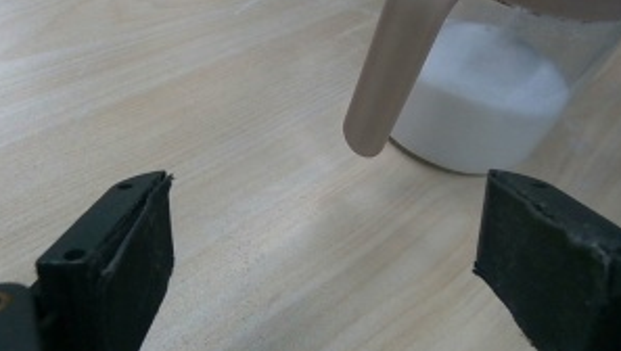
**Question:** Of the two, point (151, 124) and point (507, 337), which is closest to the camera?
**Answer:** Point (507, 337) is closer.

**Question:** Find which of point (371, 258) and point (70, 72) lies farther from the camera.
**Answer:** Point (70, 72) is more distant.

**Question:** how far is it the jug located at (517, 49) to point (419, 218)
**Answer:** Around 7.0 cm.

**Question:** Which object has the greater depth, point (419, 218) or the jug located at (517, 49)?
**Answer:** That would be point (419, 218).

